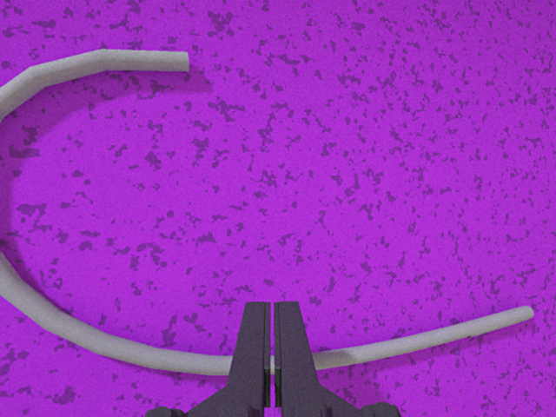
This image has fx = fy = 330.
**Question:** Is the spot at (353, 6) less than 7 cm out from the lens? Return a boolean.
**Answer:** false

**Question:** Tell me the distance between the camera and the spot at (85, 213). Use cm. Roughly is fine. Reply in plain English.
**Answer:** Maybe 11 cm.

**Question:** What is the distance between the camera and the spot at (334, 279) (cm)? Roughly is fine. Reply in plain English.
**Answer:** It's roughly 14 cm from the lens.

